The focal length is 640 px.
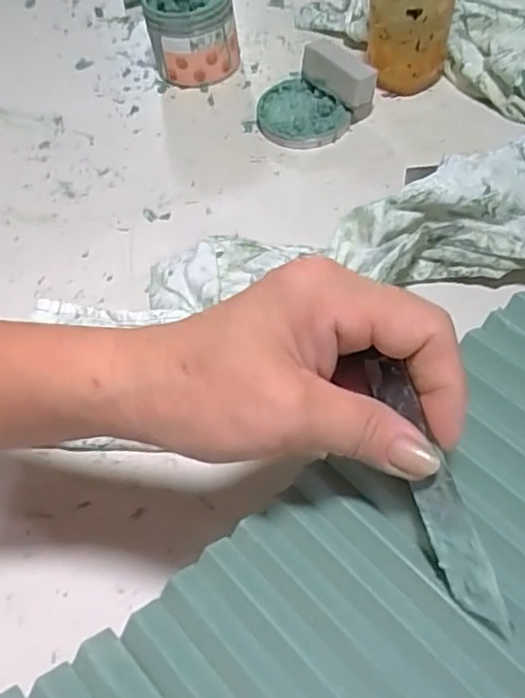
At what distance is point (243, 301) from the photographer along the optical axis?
212 millimetres

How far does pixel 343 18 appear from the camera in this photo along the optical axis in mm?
620

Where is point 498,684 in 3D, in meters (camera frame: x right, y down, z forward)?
(0.077, 0.109, 0.211)

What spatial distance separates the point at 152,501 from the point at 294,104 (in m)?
0.37

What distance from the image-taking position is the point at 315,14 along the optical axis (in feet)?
2.07

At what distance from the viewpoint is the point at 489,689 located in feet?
0.69

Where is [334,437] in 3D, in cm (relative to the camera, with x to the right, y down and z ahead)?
(2.4, 2.9, 20.9)

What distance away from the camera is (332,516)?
0.798ft

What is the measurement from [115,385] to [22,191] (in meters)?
0.39

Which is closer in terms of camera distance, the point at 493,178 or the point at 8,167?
the point at 493,178

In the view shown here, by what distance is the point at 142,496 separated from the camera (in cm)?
38.3

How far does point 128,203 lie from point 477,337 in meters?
0.34

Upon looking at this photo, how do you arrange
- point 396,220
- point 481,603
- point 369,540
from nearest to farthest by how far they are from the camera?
point 481,603, point 369,540, point 396,220

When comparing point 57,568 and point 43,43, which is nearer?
point 57,568

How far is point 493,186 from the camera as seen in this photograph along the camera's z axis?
405mm

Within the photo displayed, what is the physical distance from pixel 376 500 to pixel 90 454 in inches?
8.50

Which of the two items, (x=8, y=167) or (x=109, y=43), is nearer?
(x=8, y=167)

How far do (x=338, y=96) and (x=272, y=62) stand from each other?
124mm

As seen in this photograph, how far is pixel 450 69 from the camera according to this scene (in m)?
0.56

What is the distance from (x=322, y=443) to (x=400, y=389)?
0.119 feet

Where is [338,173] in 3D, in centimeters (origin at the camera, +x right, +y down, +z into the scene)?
(6.4, -14.7, 52.0)

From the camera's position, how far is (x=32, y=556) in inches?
14.68

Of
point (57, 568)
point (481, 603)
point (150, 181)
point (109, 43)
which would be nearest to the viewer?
point (481, 603)
